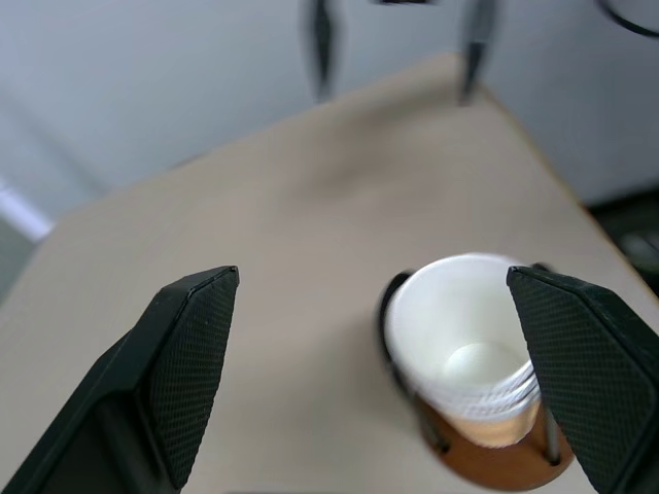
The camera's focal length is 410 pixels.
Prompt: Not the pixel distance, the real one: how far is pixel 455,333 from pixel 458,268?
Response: 2.1 inches

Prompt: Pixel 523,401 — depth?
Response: 7.5 inches

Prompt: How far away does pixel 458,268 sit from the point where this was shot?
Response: 8.8 inches

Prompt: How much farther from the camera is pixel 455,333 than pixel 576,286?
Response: 6.9 inches

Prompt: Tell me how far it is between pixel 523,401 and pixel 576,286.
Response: 5.3 inches

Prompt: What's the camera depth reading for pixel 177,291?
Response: 3.0 inches

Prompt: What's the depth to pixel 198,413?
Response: 3.0 inches

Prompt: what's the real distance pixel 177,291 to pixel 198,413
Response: 0.9 inches

